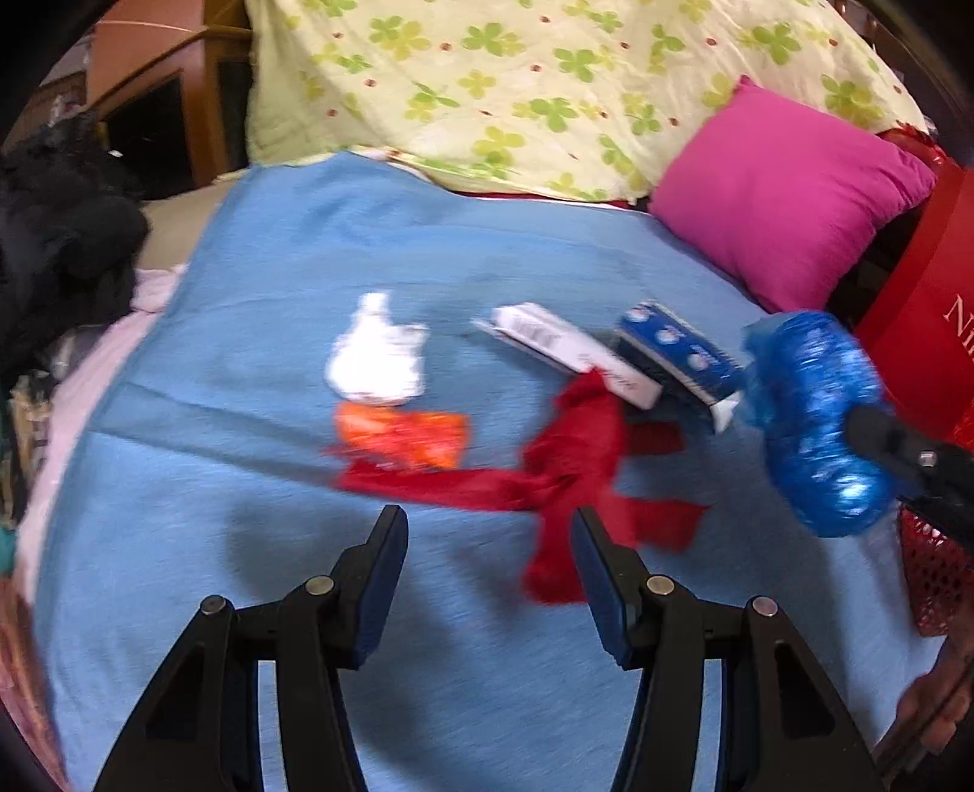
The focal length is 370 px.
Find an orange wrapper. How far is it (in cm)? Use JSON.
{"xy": [408, 435], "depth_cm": 18.3}
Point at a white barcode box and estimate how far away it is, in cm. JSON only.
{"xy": [565, 350], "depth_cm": 21.2}
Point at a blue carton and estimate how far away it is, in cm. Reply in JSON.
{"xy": [676, 350], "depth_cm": 18.7}
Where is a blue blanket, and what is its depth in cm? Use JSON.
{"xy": [305, 243], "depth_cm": 36.5}
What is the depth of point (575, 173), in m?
0.594
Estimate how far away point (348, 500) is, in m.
0.180
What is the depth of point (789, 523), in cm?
17.1
